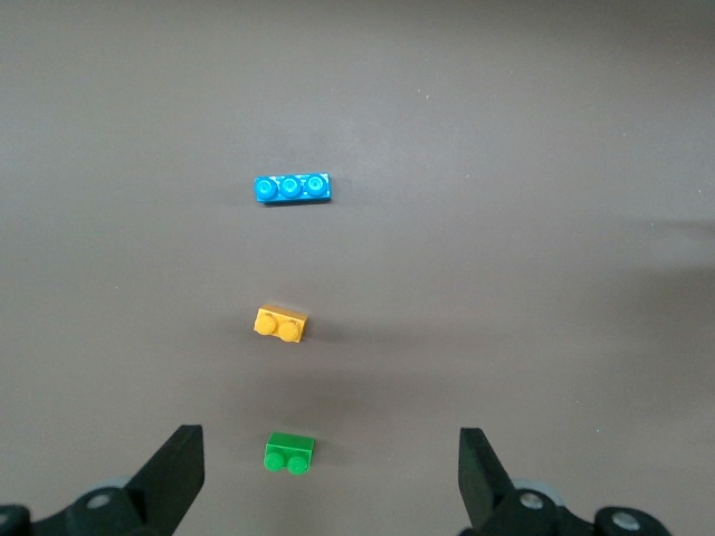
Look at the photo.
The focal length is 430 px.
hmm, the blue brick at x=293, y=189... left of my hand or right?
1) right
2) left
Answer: 2)
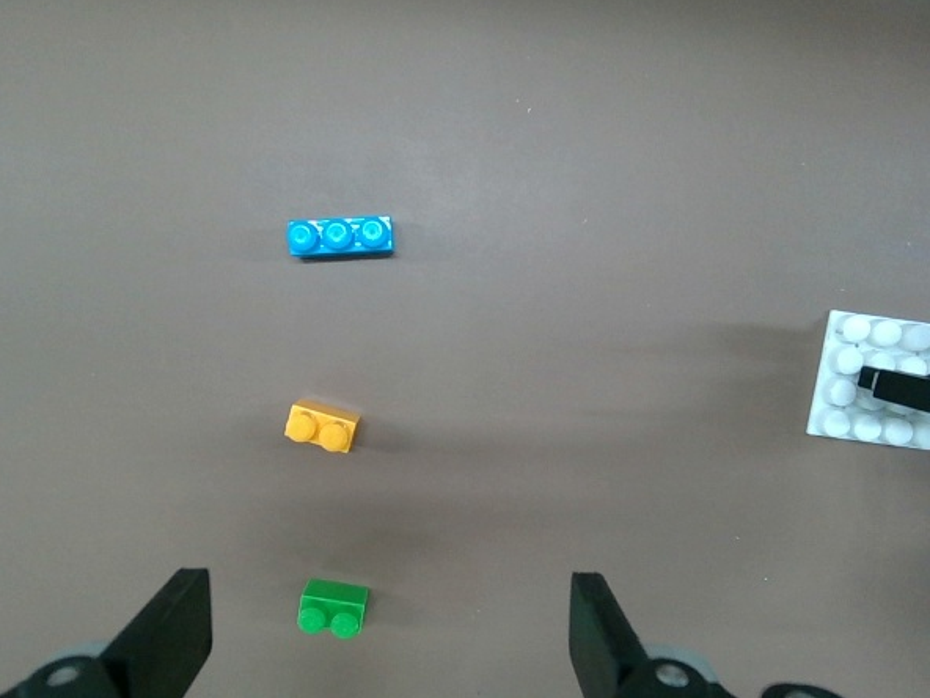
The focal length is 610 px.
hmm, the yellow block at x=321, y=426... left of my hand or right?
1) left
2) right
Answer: 1)
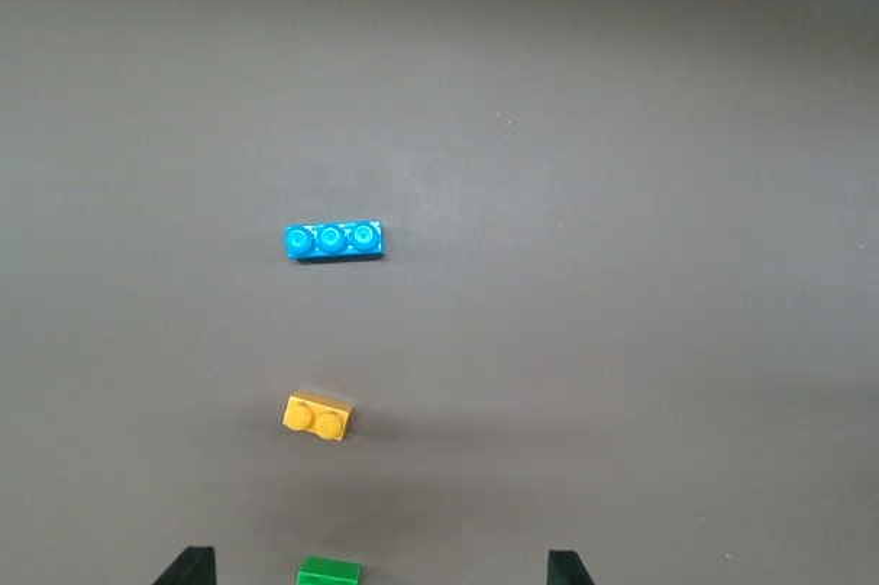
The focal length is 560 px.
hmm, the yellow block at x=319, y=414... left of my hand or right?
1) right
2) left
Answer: 2)
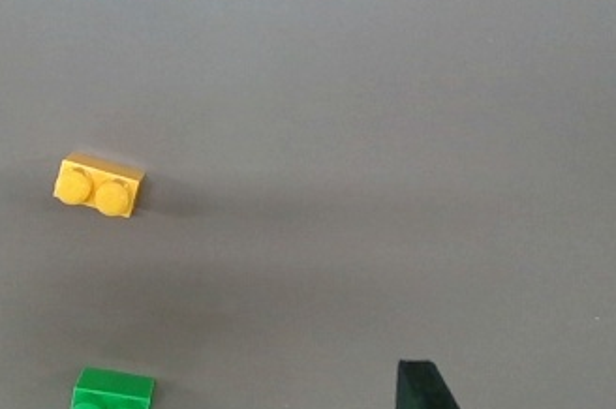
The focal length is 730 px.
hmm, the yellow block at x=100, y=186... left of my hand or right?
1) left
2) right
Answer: 1)
